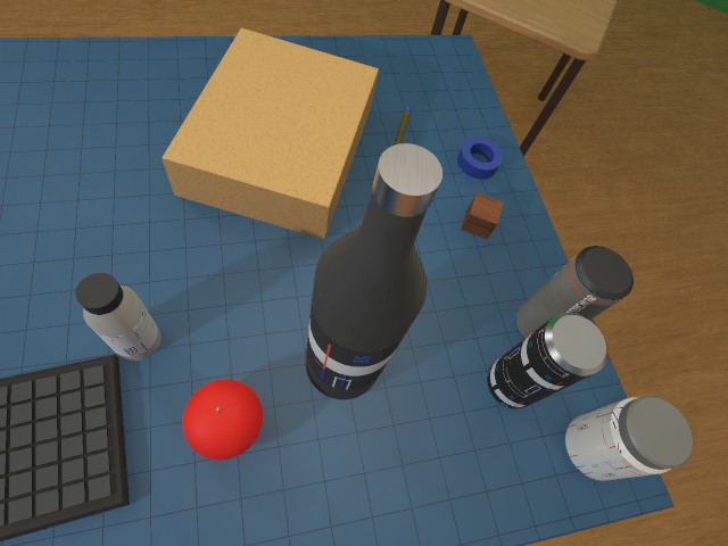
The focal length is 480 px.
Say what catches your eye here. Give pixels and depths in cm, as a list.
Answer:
- bottle (117, 316): 38.1 cm
- can (578, 289): 41.9 cm
- jar (629, 439): 38.8 cm

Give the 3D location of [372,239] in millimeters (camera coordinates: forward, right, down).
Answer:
(253, 4, -18)

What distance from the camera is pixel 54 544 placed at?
15.05 inches

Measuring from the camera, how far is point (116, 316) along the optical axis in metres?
0.380

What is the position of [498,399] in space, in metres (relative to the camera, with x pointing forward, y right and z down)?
(0.479, 0.135, 0.127)

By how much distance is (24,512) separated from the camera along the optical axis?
37.5 centimetres

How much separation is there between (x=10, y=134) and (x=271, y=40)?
0.320m

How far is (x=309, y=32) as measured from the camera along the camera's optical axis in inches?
69.57

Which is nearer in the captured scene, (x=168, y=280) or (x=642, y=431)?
(x=642, y=431)

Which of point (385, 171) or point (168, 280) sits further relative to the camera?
point (168, 280)

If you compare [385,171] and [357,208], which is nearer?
[385,171]

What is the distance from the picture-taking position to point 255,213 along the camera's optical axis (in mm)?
534

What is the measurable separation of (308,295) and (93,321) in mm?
204

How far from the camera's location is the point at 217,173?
1.603ft

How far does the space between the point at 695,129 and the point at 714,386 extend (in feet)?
3.387

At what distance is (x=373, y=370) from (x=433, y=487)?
0.142 m

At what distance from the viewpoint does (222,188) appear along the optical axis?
508mm

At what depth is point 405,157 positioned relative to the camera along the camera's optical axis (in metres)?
0.222
